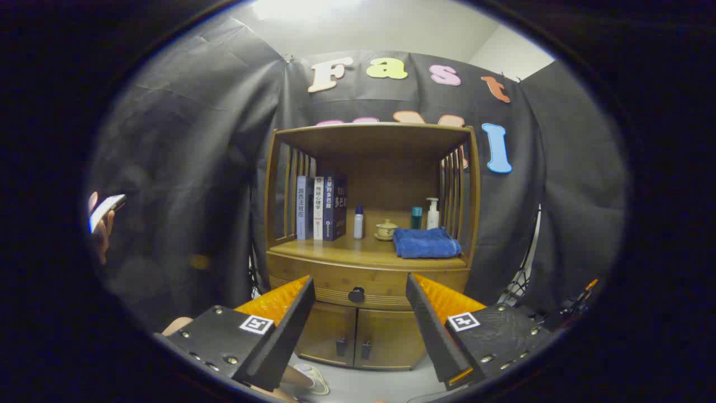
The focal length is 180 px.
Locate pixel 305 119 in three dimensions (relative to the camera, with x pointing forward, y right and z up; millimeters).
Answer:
(824, -301, 540)

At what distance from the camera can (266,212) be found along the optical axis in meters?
0.453

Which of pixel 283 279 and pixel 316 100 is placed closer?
pixel 283 279

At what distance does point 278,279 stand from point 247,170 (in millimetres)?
590

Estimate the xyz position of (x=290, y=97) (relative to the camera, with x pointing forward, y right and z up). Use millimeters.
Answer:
(794, -408, 730)

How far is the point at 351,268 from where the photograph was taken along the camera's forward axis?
407mm

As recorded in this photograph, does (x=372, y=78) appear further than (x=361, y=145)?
Yes

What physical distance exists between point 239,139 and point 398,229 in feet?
2.575

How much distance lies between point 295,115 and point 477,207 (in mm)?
966

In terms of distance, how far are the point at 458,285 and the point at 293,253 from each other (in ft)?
1.422

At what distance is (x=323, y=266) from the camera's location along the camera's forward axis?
1.367 feet

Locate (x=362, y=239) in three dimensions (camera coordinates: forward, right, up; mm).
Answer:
(663, -1, -129)

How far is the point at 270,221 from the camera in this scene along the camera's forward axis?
0.468 meters

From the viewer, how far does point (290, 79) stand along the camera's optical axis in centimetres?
77.4

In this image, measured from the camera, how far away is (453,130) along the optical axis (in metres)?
0.396

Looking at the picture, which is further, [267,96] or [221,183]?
[267,96]

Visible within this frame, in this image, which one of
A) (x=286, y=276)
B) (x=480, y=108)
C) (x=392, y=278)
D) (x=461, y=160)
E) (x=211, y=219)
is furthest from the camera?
(x=480, y=108)

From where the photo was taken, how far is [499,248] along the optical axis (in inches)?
28.91

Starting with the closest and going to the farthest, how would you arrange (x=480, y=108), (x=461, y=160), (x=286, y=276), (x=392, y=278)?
(x=392, y=278)
(x=286, y=276)
(x=461, y=160)
(x=480, y=108)

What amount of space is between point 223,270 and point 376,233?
0.703 metres

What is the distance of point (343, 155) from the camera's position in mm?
710

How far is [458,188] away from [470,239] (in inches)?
8.11

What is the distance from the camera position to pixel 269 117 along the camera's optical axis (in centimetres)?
76.0
